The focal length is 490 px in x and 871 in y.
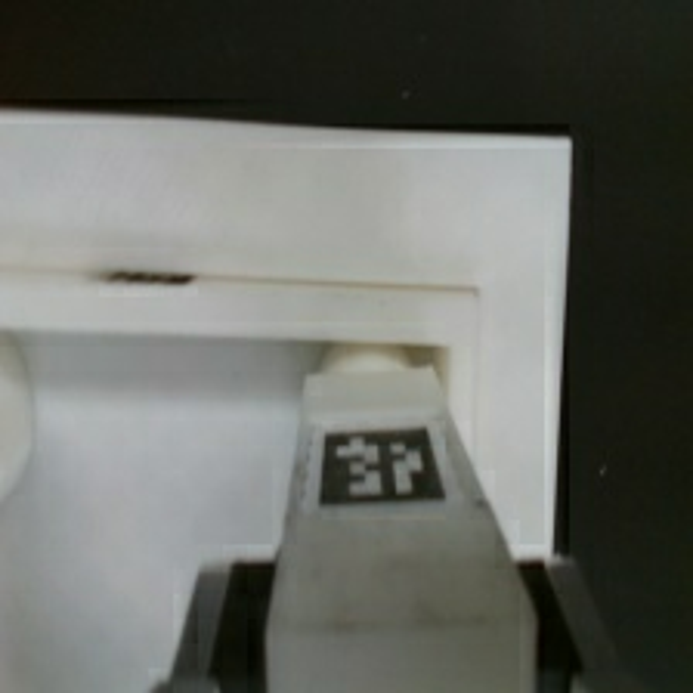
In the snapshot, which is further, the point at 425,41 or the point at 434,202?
the point at 425,41

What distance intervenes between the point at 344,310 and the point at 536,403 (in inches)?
1.96

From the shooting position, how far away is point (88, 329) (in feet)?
0.407

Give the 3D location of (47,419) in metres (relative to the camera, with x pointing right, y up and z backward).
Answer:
(-0.093, -0.013, -0.150)

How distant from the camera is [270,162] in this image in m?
0.118

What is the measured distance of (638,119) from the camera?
5.63 inches

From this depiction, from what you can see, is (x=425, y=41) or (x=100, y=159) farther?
(x=425, y=41)

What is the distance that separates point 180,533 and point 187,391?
26mm

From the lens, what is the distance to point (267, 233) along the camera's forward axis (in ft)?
0.393

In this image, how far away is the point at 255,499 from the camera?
152 mm

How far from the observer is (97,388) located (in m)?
0.149

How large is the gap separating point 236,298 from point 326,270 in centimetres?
2.3

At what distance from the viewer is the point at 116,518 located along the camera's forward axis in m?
0.153

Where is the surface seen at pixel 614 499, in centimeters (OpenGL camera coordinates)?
(8.2, -2.8, -15.4)

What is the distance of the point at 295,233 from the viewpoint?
0.393 ft

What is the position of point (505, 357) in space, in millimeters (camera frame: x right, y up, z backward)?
(39, -2, -122)

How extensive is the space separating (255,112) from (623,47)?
10.7cm

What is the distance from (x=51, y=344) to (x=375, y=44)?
109mm

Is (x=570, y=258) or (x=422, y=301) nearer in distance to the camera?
(x=422, y=301)

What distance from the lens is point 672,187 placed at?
14.5cm

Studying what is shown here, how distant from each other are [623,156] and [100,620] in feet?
0.589
